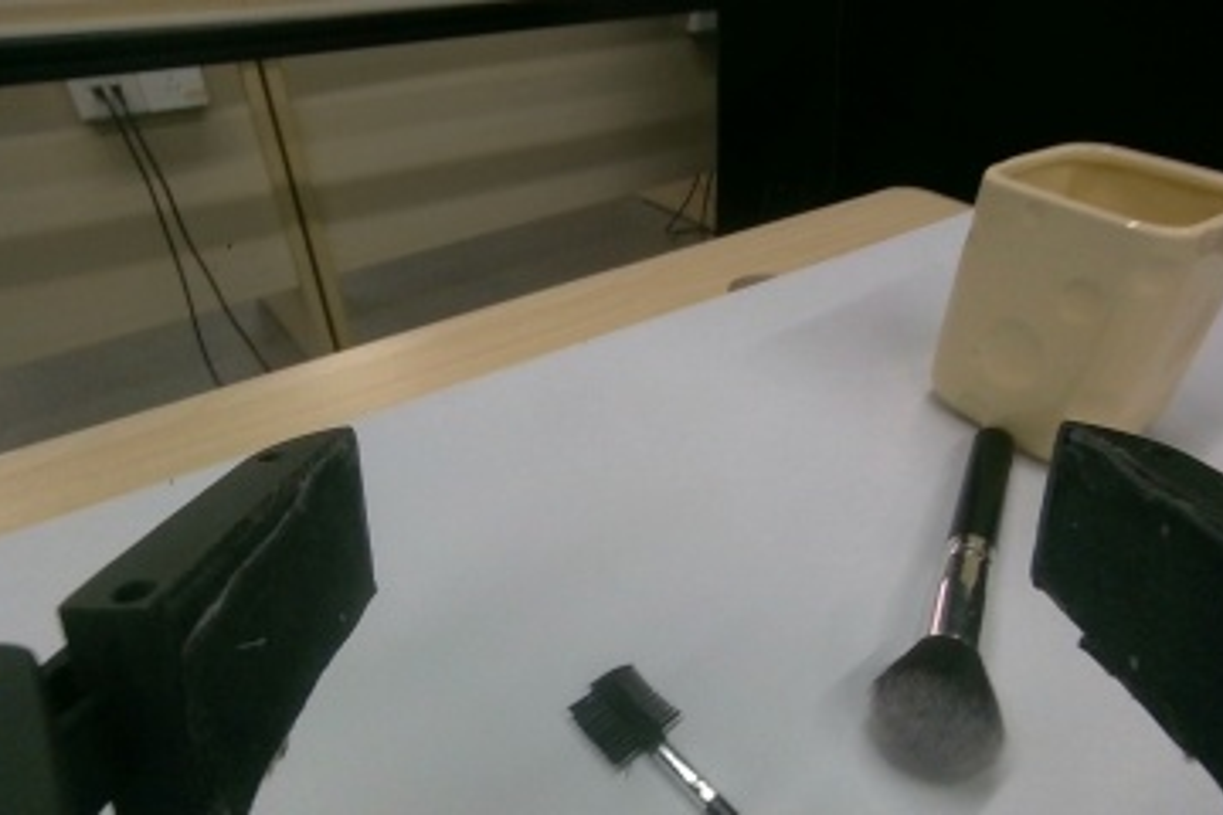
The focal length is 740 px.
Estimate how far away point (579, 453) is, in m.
0.318
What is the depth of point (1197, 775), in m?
0.204
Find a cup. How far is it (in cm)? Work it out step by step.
Pixel: (1115, 229)
Edges: (961, 269), (1203, 334)
Apparent size = sqrt((1203 - 961)^2 + (334 - 269)^2) = 251 px
Real size: about 9.3 cm
Distance = focal length * real size / apparent size = 740 * 9.3 / 251 = 27.4 cm
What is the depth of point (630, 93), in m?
1.607
